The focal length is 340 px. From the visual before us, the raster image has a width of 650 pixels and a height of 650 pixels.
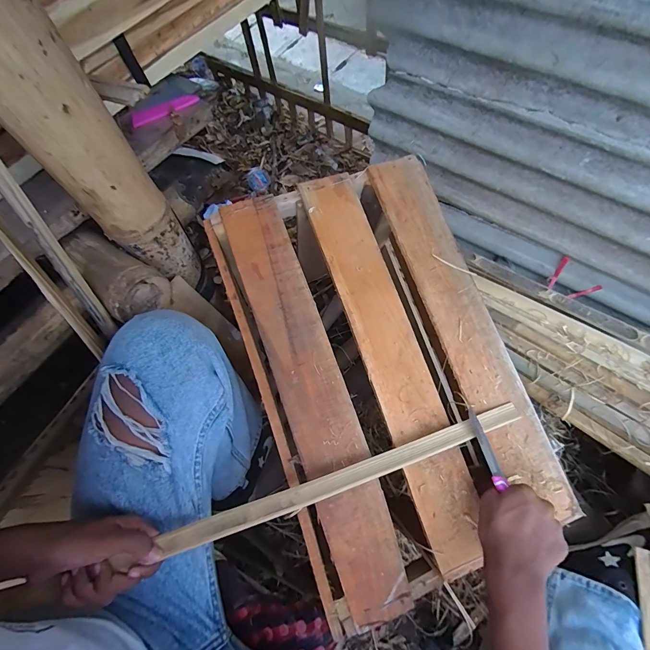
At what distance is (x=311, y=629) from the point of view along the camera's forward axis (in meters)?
0.469

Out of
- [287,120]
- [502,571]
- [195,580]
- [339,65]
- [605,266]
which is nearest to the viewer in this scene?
[502,571]

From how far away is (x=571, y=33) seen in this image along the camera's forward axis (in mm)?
540

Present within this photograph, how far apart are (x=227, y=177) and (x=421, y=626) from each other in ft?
4.404

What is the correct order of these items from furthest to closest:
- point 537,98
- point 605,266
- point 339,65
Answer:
1. point 339,65
2. point 605,266
3. point 537,98

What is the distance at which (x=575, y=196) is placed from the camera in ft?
2.244

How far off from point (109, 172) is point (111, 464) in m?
0.309

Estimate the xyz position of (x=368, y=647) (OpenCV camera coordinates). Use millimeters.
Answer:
(89, 653, 684)

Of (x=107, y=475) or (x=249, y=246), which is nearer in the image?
(x=107, y=475)

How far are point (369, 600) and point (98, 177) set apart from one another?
0.562 m

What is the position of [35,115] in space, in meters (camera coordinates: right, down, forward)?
(-0.240, -0.174, 0.281)

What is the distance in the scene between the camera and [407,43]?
0.686 meters

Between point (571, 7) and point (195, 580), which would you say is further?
point (571, 7)

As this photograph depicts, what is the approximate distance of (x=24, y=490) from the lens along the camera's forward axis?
18.17 inches

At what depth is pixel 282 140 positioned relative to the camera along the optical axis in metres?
1.241

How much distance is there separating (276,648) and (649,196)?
3.066 ft

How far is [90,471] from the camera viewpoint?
1.202 feet

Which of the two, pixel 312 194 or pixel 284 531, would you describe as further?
pixel 284 531

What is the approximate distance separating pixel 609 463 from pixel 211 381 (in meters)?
0.889

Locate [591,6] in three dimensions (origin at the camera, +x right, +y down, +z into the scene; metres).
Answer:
(0.388, -0.465, 0.493)

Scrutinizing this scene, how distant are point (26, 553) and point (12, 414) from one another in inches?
27.24

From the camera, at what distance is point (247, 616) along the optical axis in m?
0.493

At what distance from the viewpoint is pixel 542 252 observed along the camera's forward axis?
31.12 inches
